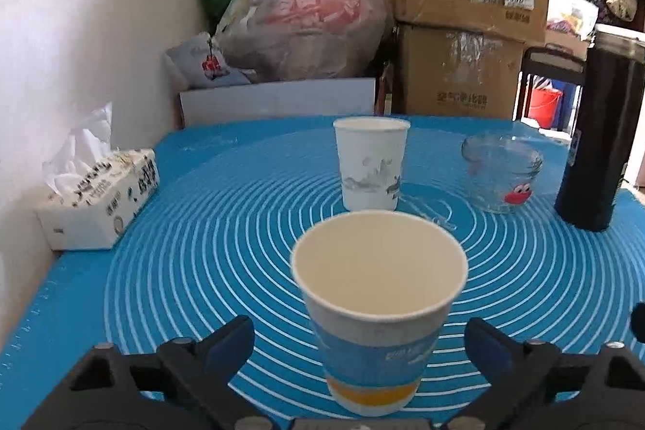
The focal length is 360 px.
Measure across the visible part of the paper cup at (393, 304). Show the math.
Actual size ≈ 5.9 cm
Opposite edges: (313, 330), (465, 282)
Size in the image = √((465 - 313)² + (330 - 282)²) = 159 px
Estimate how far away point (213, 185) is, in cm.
38.0
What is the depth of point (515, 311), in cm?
22.9
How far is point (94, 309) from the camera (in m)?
0.213
